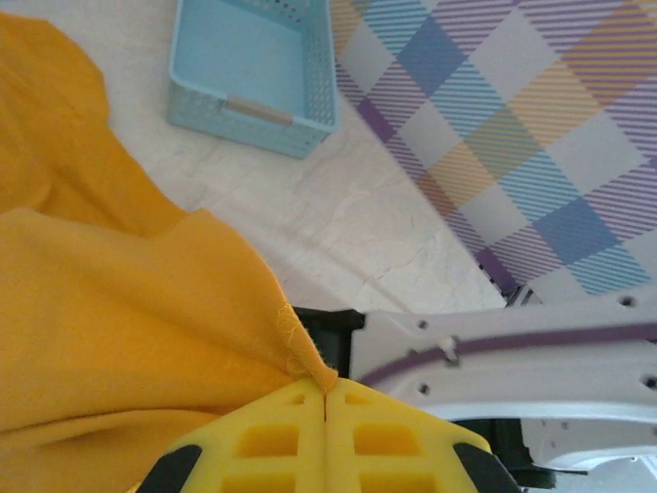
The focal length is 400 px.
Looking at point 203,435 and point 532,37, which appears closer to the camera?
point 203,435

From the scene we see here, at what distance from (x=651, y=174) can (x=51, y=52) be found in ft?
2.40

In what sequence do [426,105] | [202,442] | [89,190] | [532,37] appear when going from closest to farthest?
[202,442], [89,190], [532,37], [426,105]

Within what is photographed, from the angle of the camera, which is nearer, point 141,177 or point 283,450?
point 283,450

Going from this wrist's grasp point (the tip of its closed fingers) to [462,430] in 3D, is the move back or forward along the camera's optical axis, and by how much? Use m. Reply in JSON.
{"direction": "back", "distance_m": 0.026}

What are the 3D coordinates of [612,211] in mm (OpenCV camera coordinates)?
(409, -52, 564)

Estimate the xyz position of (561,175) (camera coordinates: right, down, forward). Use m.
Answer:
(0.349, -0.106, 0.585)

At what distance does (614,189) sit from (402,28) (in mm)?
392

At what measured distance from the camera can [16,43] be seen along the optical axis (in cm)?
41.6

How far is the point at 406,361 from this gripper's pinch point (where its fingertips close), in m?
0.14

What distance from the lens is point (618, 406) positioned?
166mm

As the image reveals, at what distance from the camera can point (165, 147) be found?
48.2 centimetres

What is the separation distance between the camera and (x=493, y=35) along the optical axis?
1.830 ft

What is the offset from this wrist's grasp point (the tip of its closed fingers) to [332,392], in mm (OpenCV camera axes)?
(1, -6, -11)

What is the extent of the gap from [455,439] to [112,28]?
62.6 cm

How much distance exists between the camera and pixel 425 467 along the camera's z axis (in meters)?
0.06

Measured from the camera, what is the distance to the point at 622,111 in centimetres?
50.4

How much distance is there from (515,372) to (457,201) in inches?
22.22

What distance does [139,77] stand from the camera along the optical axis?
1.658ft

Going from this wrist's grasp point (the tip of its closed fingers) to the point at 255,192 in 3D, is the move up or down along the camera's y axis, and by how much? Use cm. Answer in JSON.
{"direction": "up", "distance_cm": 10.6}

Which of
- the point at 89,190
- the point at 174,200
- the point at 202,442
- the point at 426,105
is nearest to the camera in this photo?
the point at 202,442

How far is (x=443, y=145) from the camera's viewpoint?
682 mm

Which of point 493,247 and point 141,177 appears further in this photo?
point 493,247

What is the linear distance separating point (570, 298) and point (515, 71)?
1.229 feet

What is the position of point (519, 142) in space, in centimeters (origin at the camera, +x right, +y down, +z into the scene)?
(29.6, -15.8, 60.0)

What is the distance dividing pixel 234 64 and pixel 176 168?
8.28 inches

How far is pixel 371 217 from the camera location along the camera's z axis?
0.59 meters
